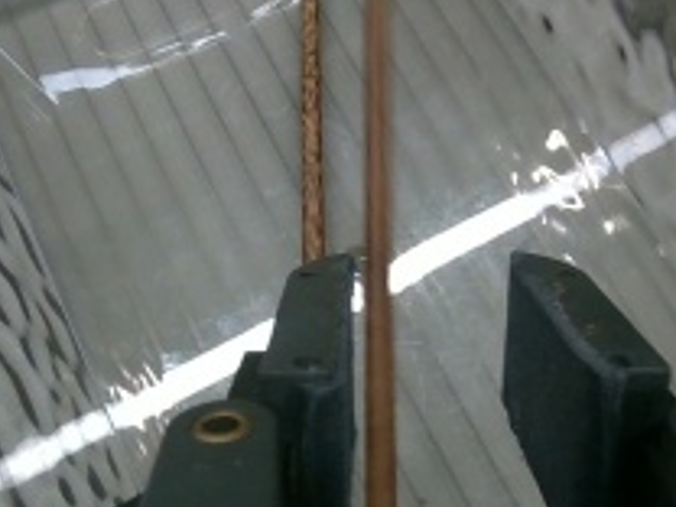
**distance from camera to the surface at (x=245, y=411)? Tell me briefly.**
The surface at (x=245, y=411) has a depth from the camera of 73 mm.

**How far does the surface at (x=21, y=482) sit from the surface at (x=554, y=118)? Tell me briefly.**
Between the surface at (x=554, y=118) and the surface at (x=21, y=482), the distance is 157 mm.

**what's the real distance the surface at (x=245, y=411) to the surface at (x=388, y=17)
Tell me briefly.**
The straight-line distance between the surface at (x=245, y=411) and the surface at (x=388, y=17) is 162 mm.

